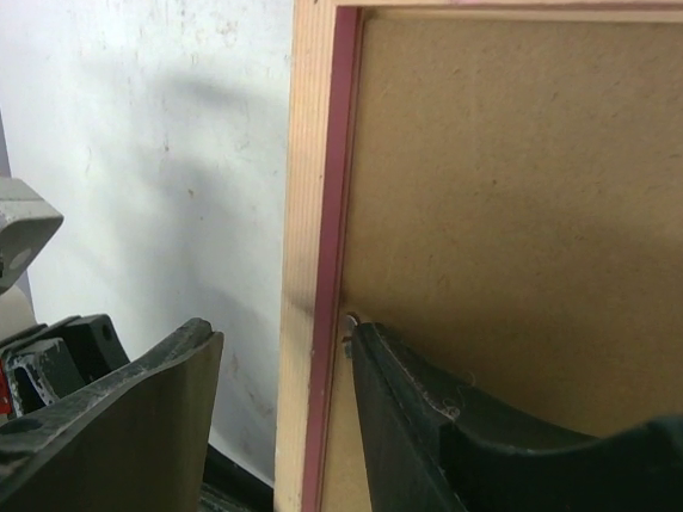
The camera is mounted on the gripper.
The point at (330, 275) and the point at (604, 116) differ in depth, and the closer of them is the point at (604, 116).
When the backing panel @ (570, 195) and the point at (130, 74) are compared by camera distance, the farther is the point at (130, 74).
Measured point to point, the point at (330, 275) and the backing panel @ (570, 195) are 6.6 centimeters apart.
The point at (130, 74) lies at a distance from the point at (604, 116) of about 21.3 centimeters.
